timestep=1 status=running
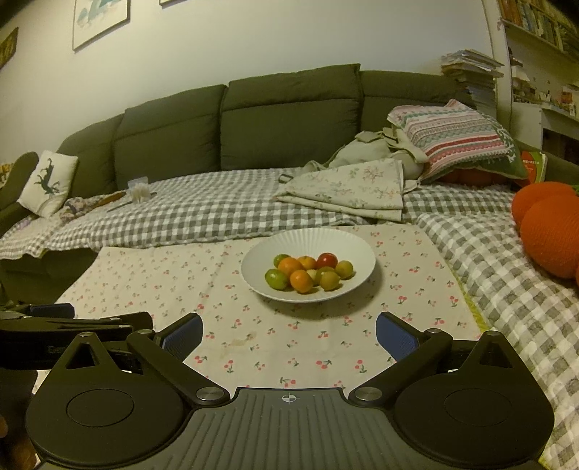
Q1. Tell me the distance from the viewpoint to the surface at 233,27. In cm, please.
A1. 102.0

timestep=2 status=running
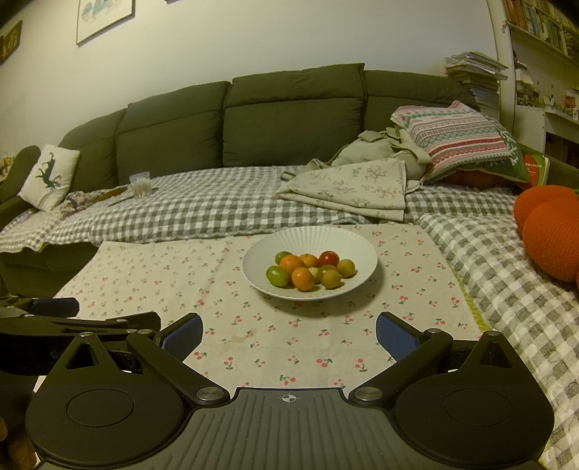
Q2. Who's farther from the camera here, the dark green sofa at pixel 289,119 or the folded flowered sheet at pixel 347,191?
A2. dark green sofa

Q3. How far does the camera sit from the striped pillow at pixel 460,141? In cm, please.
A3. 57.7

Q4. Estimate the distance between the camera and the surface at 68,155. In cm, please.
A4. 101.6

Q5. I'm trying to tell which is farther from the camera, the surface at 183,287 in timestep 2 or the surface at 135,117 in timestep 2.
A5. surface at 135,117 in timestep 2

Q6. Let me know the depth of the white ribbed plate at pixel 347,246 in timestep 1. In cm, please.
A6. 46.3

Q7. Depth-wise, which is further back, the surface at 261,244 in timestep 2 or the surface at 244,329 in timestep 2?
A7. surface at 261,244 in timestep 2

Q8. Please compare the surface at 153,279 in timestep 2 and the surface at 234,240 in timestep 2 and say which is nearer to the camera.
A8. surface at 153,279 in timestep 2

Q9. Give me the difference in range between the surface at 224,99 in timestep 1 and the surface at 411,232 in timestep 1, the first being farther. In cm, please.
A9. 57.2

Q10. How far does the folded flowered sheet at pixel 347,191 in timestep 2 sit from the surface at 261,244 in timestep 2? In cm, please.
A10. 28.3

